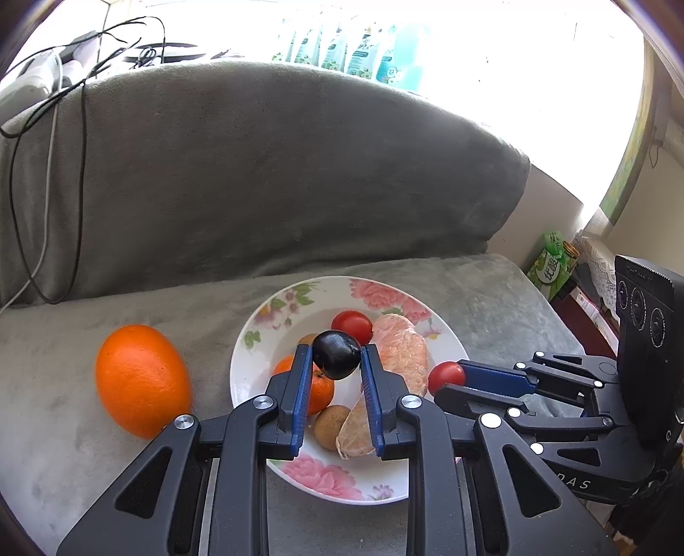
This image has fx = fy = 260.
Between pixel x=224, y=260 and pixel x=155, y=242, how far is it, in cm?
about 7.4 cm

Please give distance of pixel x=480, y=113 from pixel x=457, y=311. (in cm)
about 137.3 cm

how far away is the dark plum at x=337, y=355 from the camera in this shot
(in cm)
about 11.4 cm

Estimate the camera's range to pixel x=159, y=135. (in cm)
about 13.5 cm

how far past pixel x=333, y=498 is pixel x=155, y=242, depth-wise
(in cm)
about 9.1 cm

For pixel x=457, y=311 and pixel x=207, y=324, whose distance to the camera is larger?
pixel x=457, y=311

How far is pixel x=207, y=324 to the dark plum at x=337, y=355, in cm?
about 13.2 cm

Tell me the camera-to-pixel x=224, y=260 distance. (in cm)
about 24.5 cm

